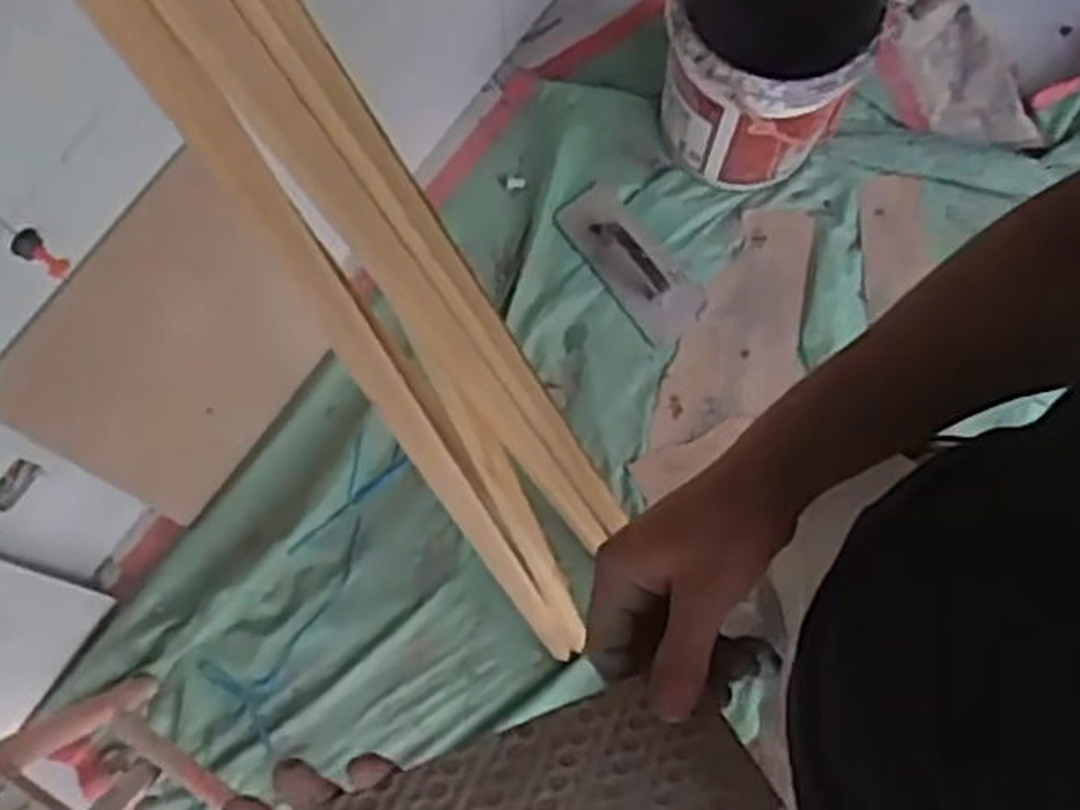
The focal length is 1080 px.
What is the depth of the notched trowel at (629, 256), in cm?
180.4
